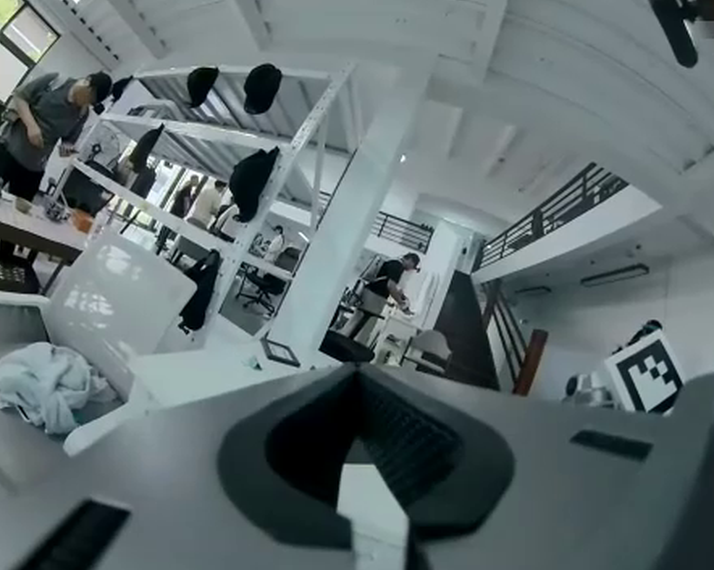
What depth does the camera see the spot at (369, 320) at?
Estimated at 78.7 in.

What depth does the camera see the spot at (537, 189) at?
Estimated at 149.0 in.

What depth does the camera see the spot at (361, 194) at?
Estimated at 46.2 in.

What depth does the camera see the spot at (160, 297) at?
Estimated at 22.9 in.

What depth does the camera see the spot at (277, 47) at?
Estimated at 58.9 in.

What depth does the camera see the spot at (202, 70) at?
Estimated at 30.9 in.

